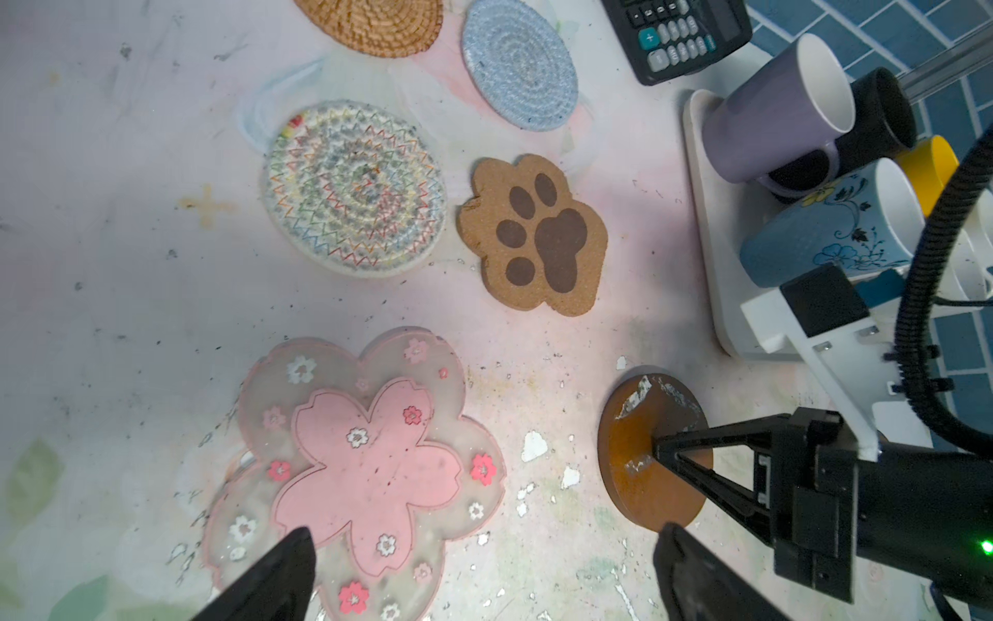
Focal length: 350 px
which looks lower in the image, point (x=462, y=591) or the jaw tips Point (x=462, y=591)
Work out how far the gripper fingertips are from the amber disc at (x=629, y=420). Around 197 millimeters
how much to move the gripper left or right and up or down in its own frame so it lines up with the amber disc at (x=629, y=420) Right: 110 millimeters; down: 80 millimeters
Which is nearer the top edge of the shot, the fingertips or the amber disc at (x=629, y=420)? The amber disc at (x=629, y=420)
